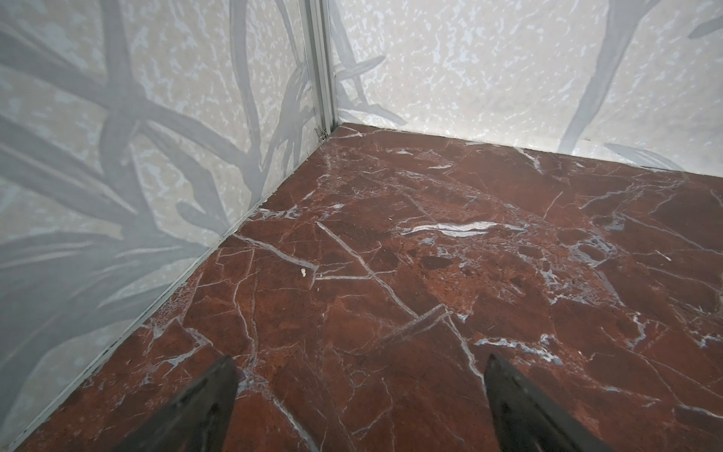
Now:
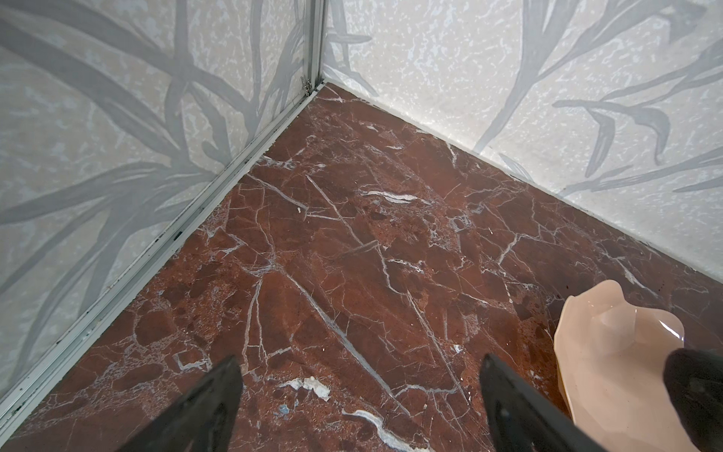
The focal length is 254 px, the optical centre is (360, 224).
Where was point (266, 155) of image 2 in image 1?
[262, 207]
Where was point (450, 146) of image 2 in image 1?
[522, 150]
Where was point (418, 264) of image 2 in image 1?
[543, 345]
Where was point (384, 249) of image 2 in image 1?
[461, 319]
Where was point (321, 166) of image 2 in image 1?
[337, 207]
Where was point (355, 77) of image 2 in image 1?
[375, 111]
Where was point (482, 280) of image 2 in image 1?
[713, 365]
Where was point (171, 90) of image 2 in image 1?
[109, 130]
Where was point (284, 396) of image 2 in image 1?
out of view
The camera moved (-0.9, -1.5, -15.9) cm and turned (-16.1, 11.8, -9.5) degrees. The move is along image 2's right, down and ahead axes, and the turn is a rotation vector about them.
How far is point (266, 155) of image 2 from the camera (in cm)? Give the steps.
In image 1: (262, 207)
Lens distortion: small
With the camera's turn undone = (262, 207) rotated by (16.1, -11.8, 9.5) degrees = (197, 101)
Shift in x = 197 - 266 = -69 px
Pixels from centre = 197 - 360 = -163 px
Depth = (focal length * move right - pixels from centre * move ahead) / shift = (254 * (-0.9) - (-163) * (-15.9)) / (-69) = (-228.6 - 2591.7) / (-69) = -2820.3 / (-69) = 40.9 cm
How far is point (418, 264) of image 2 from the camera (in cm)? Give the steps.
In image 1: (543, 345)
Lens distortion: small, but non-square pixels can throw off triangulation
Estimated depth: about 37.8 cm
